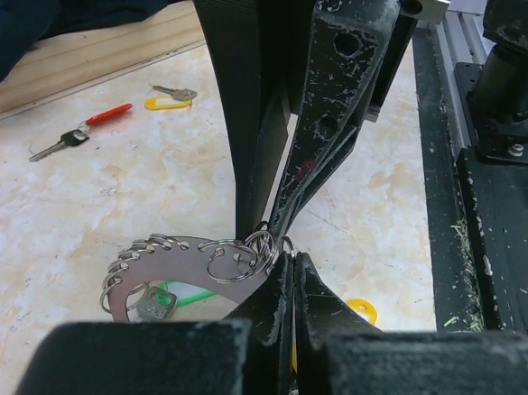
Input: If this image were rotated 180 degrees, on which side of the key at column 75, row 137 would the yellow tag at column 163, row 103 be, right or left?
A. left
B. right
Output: A. left
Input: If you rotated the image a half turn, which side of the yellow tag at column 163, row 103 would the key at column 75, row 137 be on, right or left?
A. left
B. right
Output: B. right
